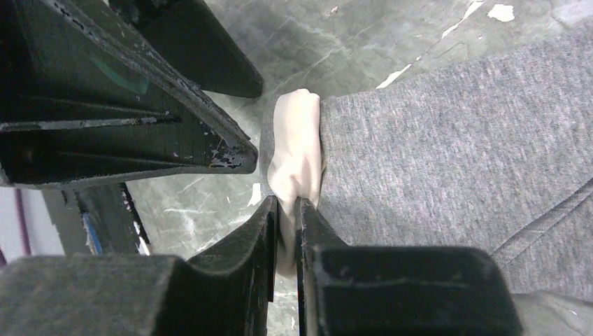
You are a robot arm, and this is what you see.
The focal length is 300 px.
Question: What's the length of the vector from the point at (401,79) to the point at (201,77), in centimeters? Roughly is fine. Don't use digits.
Answer: ten centimetres

Question: How do the point at (529,232) and the point at (287,15) compare, which is closer to the camera?
Answer: the point at (529,232)

Question: Distance of the point at (52,234) from the lens, in centimeters? Roughly is fine. Don't use digits.
Answer: thirty-two centimetres

Question: The point at (401,79): more than 25 centimetres from the lens or not?
Answer: no

